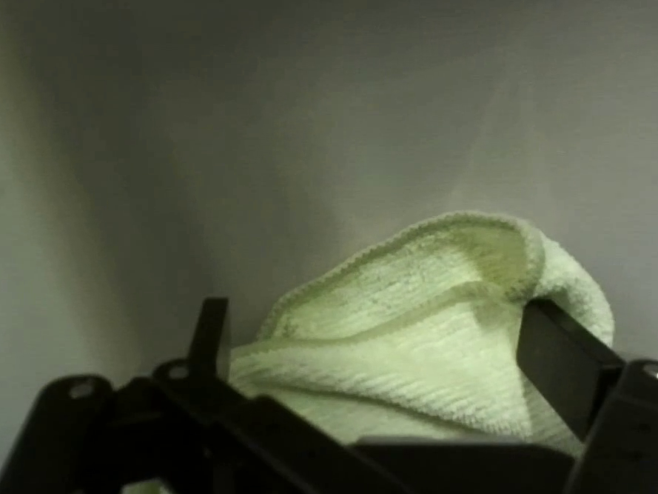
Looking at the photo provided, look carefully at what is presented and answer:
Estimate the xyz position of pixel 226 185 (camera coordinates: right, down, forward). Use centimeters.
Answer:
(-3.2, -1.9, 16.9)

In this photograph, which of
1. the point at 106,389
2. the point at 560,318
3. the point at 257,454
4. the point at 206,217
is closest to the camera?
the point at 257,454

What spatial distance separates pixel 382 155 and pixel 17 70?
114 millimetres

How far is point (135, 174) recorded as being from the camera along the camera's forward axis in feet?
0.548

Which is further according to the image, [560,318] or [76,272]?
[76,272]

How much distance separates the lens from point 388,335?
16.4cm

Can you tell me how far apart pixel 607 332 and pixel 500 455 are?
0.088 meters

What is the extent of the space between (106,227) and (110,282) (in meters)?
0.019

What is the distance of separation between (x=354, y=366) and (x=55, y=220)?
0.345 feet

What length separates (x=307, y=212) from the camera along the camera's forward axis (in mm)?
173

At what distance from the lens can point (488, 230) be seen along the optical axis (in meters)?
0.163

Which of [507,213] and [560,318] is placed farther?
[507,213]

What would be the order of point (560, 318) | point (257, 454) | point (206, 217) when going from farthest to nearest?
1. point (206, 217)
2. point (560, 318)
3. point (257, 454)

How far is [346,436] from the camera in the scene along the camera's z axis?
0.155 m

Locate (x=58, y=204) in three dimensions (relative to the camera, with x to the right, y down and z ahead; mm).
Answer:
(-87, -14, 167)

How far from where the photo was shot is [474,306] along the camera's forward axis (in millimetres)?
163

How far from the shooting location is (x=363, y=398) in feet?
0.516

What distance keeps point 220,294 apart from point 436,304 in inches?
2.74

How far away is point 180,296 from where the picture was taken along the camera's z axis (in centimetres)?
18.0

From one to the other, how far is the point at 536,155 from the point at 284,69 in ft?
0.261

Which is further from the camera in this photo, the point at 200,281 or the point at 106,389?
the point at 200,281

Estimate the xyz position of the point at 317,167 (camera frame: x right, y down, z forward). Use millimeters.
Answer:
(-4, -25, 169)

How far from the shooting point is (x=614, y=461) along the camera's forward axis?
0.086 metres
